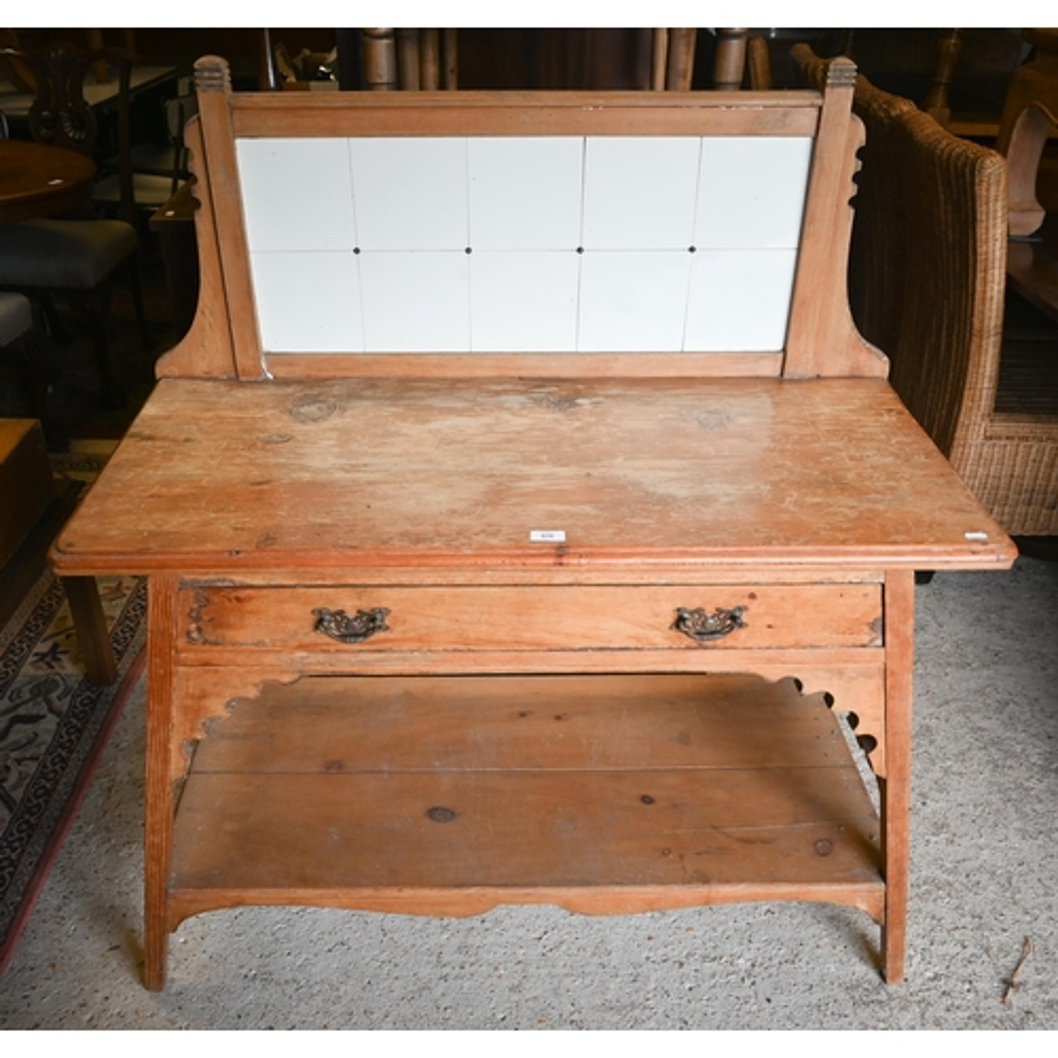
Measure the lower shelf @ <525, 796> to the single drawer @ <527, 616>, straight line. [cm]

Approx. 37 centimetres

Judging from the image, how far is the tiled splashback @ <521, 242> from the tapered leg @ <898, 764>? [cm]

Approx. 83 centimetres

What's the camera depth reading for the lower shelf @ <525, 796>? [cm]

Approx. 210 centimetres

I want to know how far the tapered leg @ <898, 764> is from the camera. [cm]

Approx. 192 centimetres

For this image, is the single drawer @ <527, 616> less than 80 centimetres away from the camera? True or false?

False

